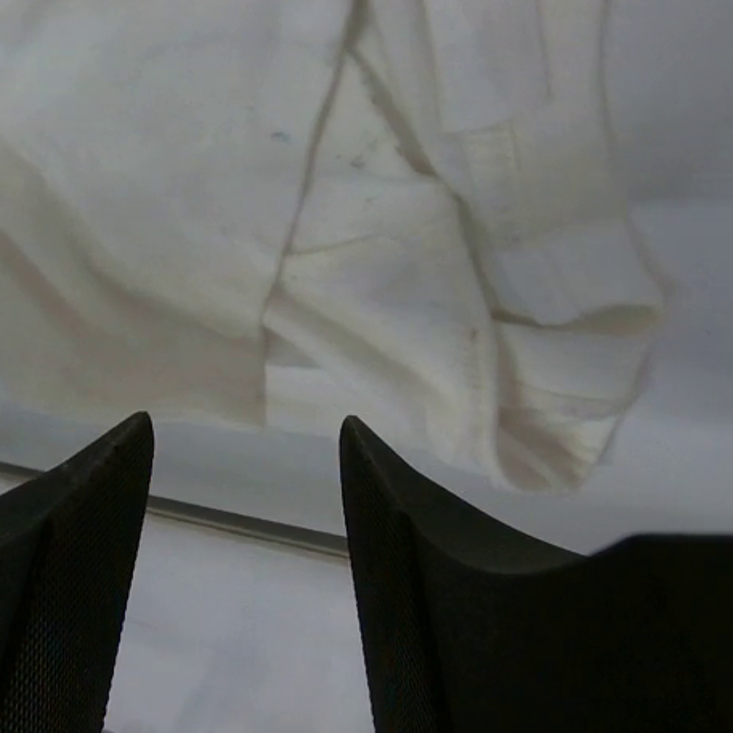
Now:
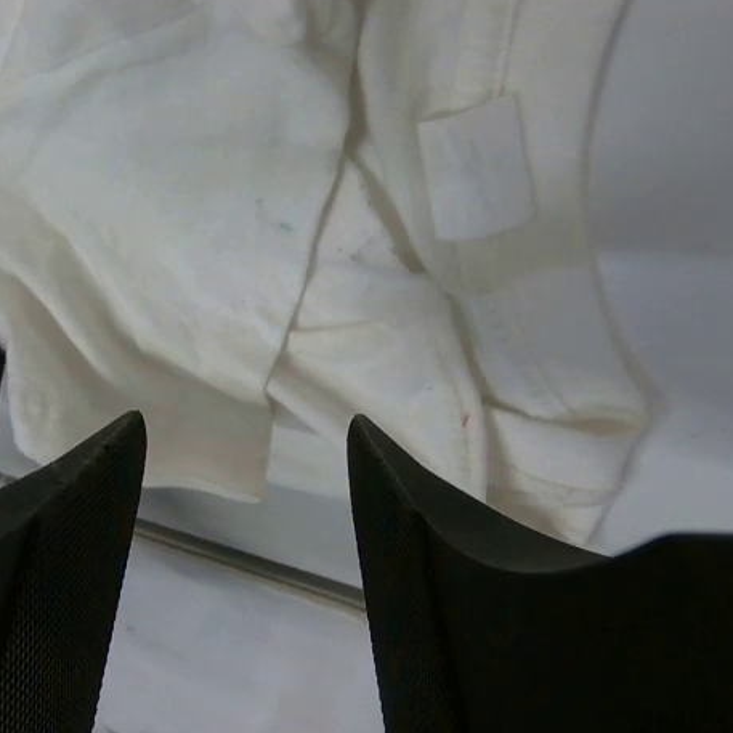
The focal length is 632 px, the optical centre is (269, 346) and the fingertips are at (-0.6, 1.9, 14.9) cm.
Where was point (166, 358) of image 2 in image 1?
[152, 296]
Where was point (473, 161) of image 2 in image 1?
[486, 36]
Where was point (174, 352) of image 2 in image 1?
[161, 288]
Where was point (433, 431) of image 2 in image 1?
[440, 351]
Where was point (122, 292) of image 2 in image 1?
[103, 227]
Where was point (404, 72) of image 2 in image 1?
out of view
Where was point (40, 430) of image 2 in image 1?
[20, 380]
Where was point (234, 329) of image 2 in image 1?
[226, 258]
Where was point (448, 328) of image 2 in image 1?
[455, 235]
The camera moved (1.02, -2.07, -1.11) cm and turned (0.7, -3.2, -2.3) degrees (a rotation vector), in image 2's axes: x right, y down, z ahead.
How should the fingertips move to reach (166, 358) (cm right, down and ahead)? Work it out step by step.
Same point in image 1: (152, 296)
Lens distortion: small
With the camera's turn undone = (152, 296) rotated by (-0.7, 3.2, 2.3) degrees = (190, 300)
Disparity in y = 300 - 358 = -58 px
Pixels from centre = 300 - 346 = -46 px
Depth = (focal length × move down - pixels from centre × move ahead) / disparity = (632 × (-2.07) - (-46) × (-1.11)) / (-58) = (-1308.24 - 51.06) / (-58) = -1359.3 / (-58) = 23.4 cm
Right of the camera = (x - centre x) × depth / focal length = (166 - 269) × 23.4 / 632 = -3.8 cm
Down from the camera = (y - centre y) × depth / focal length = (358 - 346) × 23.4 / 632 = 0.4 cm
Offset = (right, down, depth) - fingertips = (-3.8, 0.4, 23.4) - (-0.6, 1.9, 14.9) = (-3.2, -1.5, 8.5) cm
Between the fingers? no
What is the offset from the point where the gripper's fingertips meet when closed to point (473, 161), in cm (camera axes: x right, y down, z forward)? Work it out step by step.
Same point in image 1: (486, 36)
Lens distortion: small
With the camera's turn undone = (486, 36) rotated by (-0.7, 3.2, 2.3) degrees = (537, 49)
Disparity in y = 49 - 161 = -112 px
Pixels from centre = 49 - 346 = -297 px
Depth = (focal length × move down - pixels from centre × move ahead) / disparity = (632 × (-2.07) - (-297) × (-1.11)) / (-112) = (-1308.24 - 329.67) / (-112) = -1637.91 / (-112) = 14.6 cm
Right of the camera = (x - centre x) × depth / focal length = (473 - 269) × 14.6 / 632 = 4.7 cm
Down from the camera = (y - centre y) × depth / focal length = (161 - 346) × 14.6 / 632 = -4.3 cm
Offset = (right, down, depth) - fingertips = (4.7, -4.3, 14.6) - (-0.6, 1.9, 14.9) = (5.3, -6.2, -0.3) cm
Between the fingers? no
